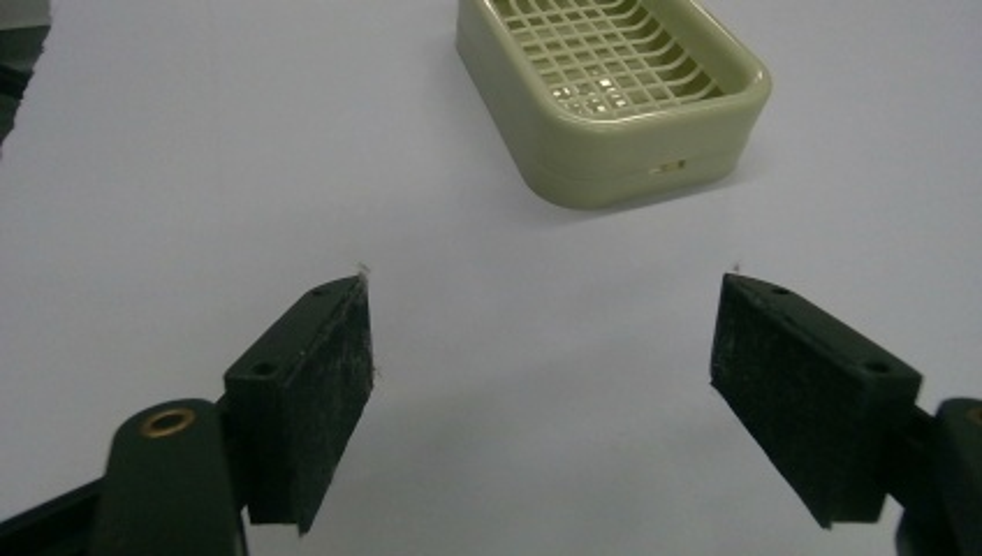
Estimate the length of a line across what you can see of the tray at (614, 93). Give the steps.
Actual span: about 9.7 cm
Edges: (485, 104), (763, 104)
Span in pixels = 763 - 485 = 278 px
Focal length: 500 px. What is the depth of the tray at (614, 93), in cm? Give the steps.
Depth = focal length * actual span / span in pixels = 500 * 9.7 / 278 = 17.4 cm
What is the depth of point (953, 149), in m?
0.200
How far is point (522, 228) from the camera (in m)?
0.166
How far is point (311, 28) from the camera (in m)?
0.228
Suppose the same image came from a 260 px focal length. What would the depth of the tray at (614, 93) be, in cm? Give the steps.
Depth = focal length * actual span / span in pixels = 260 * 9.7 / 278 = 9.1 cm
